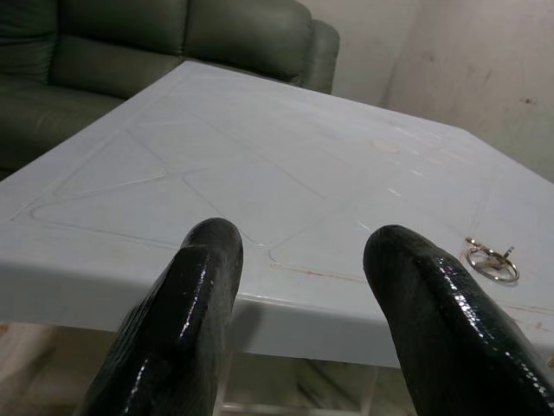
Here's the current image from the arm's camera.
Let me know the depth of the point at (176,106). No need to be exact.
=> Roughly 49 centimeters
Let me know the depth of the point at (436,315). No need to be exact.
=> Roughly 7 centimeters
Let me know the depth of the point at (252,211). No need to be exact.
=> Roughly 28 centimeters
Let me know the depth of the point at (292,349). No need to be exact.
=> Roughly 21 centimeters
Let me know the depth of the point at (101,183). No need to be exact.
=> Roughly 26 centimeters
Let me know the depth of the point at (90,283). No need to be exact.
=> Roughly 18 centimeters
